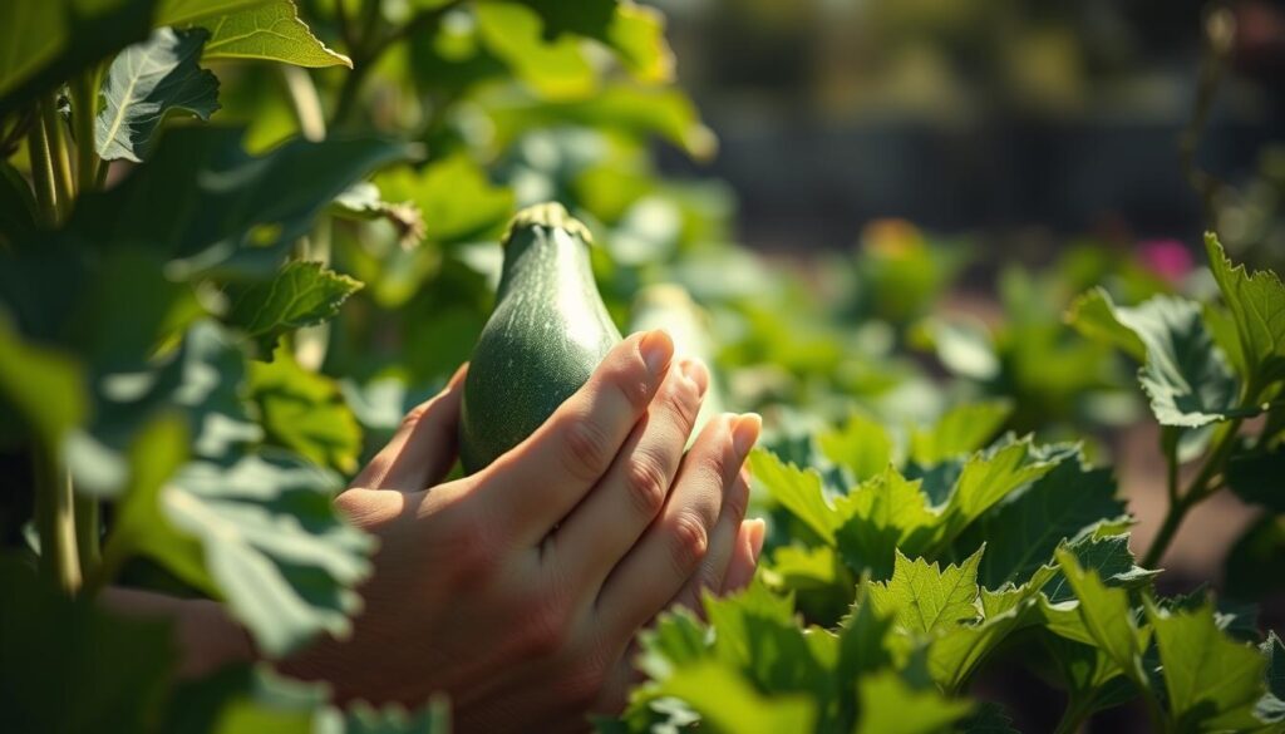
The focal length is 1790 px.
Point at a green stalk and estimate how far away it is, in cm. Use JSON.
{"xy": [1201, 478], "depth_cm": 89.0}
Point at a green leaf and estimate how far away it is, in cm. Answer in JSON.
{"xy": [225, 198], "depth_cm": 62.5}
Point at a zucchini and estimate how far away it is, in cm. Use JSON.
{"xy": [535, 334], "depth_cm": 79.8}
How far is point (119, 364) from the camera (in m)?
0.56
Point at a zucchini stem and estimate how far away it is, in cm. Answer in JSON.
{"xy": [55, 523], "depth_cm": 61.3}
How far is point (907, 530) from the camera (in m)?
0.81
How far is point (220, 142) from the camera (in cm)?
63.2
